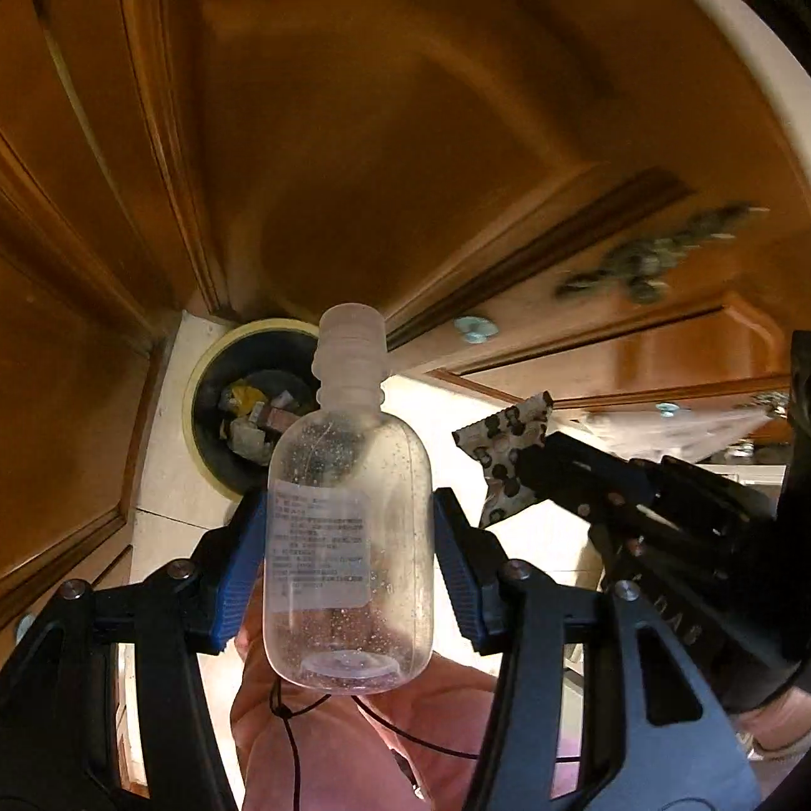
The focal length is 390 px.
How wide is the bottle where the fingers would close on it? 4.4 centimeters
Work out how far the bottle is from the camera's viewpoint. 9.1 centimeters
